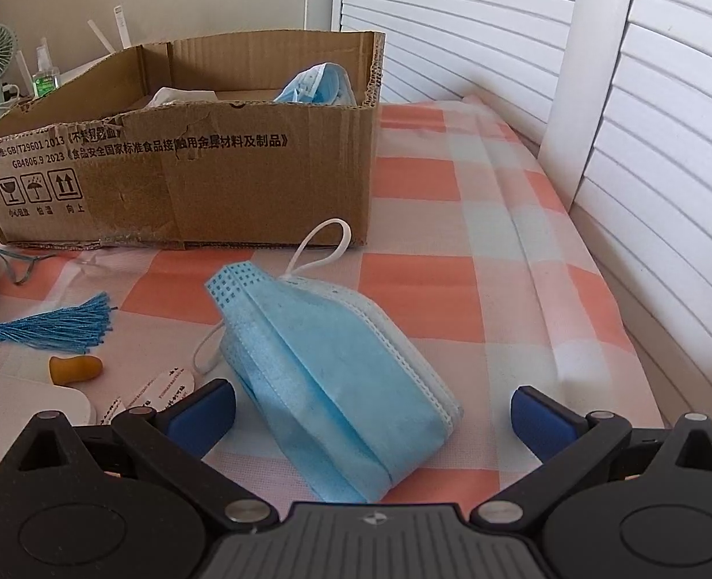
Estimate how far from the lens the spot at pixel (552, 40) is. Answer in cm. Along the camera's viewing axis, the spot at pixel (552, 40) is 30.7 centimeters out.
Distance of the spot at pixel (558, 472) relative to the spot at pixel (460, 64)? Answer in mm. The actual distance between the spot at pixel (460, 64) and the spot at pixel (558, 472) is close to 499 millimeters.
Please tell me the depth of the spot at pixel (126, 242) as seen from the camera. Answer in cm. From the viewpoint of this photo, the spot at pixel (126, 242) is 21.5 centimeters away.
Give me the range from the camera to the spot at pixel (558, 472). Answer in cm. Looking through the camera, the spot at pixel (558, 472) is about 6.4 centimeters away.
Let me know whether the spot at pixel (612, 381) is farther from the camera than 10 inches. no
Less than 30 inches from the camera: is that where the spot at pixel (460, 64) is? yes
